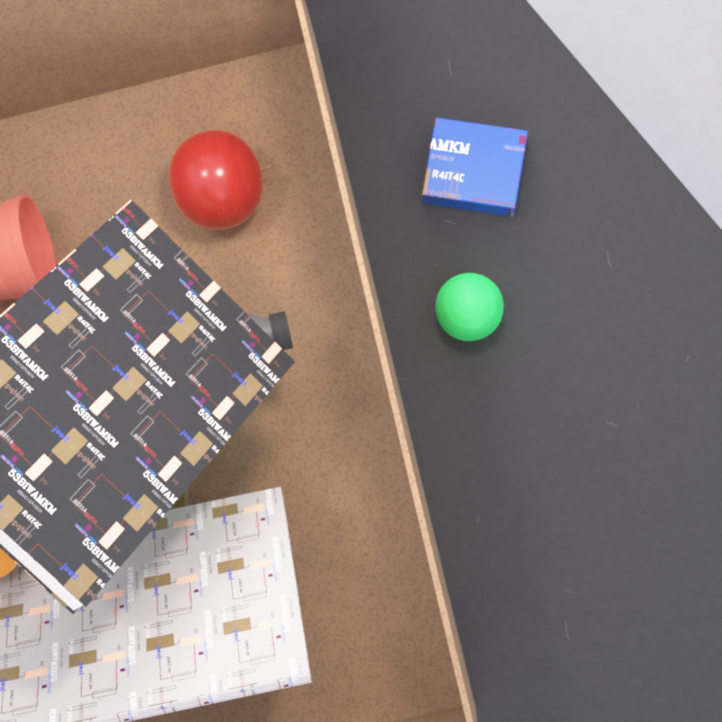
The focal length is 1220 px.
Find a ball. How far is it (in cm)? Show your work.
Location: (469, 307)
Endpoints: (469, 273), (469, 340)
Span in the image = 340 - 273 = 67 px
Actual span ≈ 5.5 cm
Distance = focal length × actual span / span in the image = 1220 × 5.5 / 67 = 100.1 cm
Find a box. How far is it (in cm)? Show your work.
Location: (474, 167)
Endpoints: (428, 159), (520, 173)
Span in the image = √((520 - 428)² + (173 - 159)²) = 93 px
Actual span ≈ 7.9 cm
Distance = focal length × actual span / span in the image = 1220 × 7.9 / 93 = 103.6 cm
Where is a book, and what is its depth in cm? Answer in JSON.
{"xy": [116, 400], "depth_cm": 82.7}
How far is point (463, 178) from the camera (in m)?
1.040
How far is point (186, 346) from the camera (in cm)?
87.1
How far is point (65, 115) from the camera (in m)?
1.103
